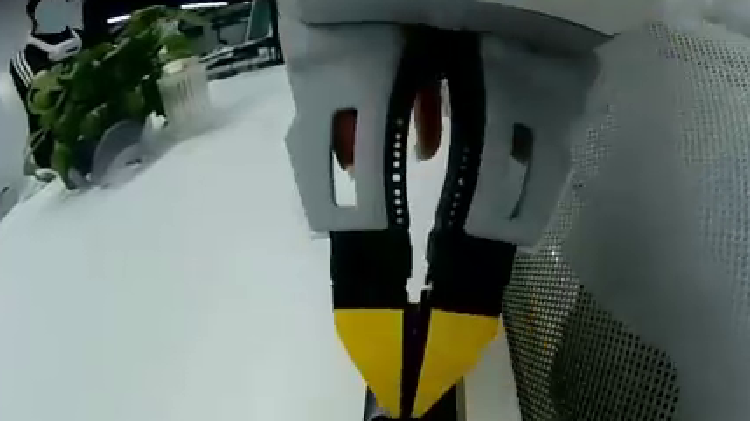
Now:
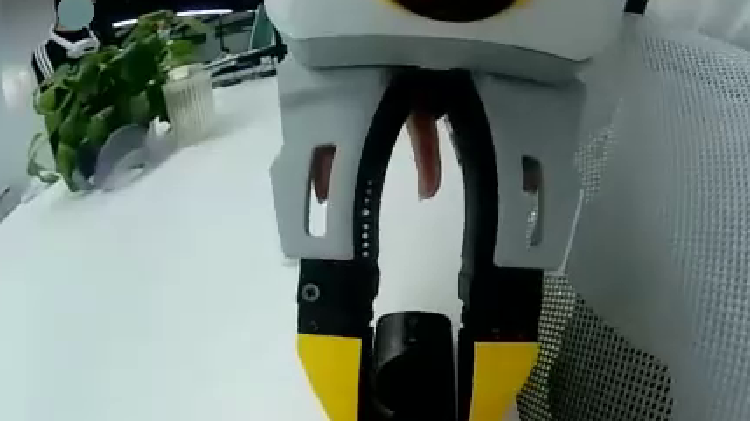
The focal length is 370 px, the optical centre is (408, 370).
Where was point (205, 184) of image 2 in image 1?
[203, 178]
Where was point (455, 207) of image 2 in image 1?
hidden
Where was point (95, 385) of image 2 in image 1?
[95, 385]
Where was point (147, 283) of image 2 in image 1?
[146, 281]
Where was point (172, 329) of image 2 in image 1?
[170, 327]
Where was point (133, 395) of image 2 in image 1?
[133, 395]
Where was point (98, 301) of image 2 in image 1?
[97, 300]
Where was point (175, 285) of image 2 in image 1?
[173, 282]
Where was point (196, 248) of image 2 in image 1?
[194, 244]
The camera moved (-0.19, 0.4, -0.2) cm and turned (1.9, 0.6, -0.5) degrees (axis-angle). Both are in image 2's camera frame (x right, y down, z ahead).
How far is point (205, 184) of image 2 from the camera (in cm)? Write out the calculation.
Match in image 1: (203, 178)
Lens distortion: too large to triangulate
Estimated depth: about 32.1 cm
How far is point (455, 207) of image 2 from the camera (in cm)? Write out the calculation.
Match in image 1: hidden, so can't triangulate
Estimated depth: about 27.5 cm
